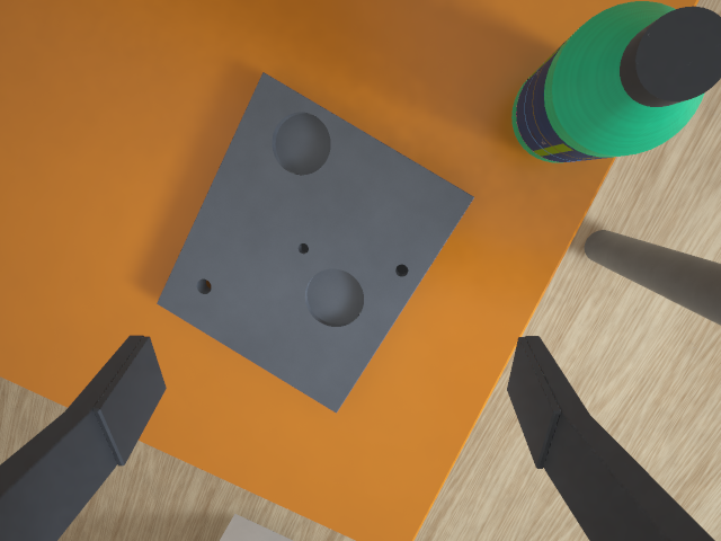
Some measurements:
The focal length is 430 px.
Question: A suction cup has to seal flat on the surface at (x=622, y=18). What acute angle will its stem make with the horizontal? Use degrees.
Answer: 34°

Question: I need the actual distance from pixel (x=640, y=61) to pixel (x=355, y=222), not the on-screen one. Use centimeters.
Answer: 19 cm

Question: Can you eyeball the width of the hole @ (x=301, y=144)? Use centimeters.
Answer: 4 cm

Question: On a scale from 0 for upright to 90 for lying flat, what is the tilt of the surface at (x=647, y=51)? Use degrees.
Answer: 90°

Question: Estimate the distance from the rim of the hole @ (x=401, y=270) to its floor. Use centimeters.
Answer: 1 cm

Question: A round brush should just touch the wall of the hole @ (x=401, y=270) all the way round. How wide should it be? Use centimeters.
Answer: 1 cm

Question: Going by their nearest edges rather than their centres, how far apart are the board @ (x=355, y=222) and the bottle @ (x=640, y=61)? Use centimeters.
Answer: 4 cm

